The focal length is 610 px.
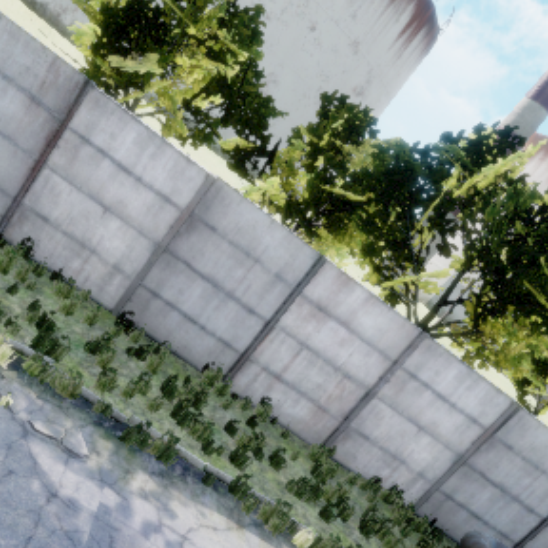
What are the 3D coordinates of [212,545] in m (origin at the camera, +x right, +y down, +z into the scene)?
(-0.90, 3.92, 8.44)

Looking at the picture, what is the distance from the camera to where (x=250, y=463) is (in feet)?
35.6

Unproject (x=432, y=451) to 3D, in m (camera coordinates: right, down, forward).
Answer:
(3.79, 4.32, 14.48)

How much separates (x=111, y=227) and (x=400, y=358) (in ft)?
22.8

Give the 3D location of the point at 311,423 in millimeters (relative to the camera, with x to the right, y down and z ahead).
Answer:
(849, 3548, 14087)

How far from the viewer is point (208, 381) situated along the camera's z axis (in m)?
13.2

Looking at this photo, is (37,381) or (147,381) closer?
(37,381)

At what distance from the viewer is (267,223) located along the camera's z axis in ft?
42.3

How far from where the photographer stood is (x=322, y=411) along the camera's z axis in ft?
46.0

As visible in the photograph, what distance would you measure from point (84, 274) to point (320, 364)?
5551mm

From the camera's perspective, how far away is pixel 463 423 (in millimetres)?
14340

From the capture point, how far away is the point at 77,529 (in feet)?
22.8

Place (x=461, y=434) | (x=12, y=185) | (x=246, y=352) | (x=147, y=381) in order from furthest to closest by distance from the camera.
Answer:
(x=461, y=434) > (x=246, y=352) > (x=12, y=185) > (x=147, y=381)

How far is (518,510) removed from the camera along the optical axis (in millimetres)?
14968

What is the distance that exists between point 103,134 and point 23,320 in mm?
4045

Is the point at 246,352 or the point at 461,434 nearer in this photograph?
the point at 246,352

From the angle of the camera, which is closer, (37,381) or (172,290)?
(37,381)

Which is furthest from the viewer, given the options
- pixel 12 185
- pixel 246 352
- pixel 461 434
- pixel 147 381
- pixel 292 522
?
pixel 461 434

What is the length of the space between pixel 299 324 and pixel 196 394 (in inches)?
117

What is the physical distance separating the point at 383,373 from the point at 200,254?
16.3 feet

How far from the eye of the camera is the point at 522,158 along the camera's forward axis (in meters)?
16.4

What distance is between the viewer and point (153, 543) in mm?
7641

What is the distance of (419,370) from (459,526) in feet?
14.7
